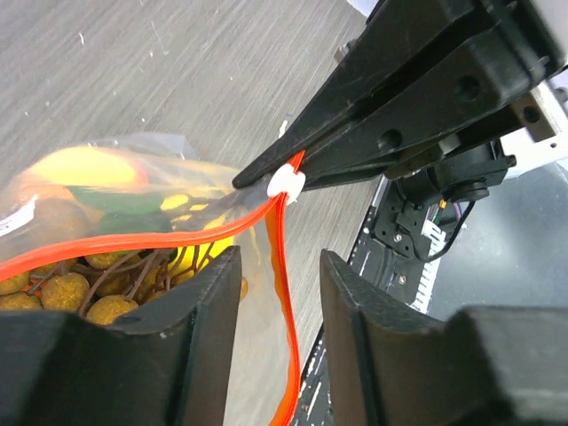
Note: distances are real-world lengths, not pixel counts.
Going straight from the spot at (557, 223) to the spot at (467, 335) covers 74.5 centimetres.
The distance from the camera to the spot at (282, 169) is 14.9 centimetres.
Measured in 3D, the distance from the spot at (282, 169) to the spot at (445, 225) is 43.9 centimetres.
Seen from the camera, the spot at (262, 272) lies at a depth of 38.9 centimetres.
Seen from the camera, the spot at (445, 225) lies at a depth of 51.5 centimetres.
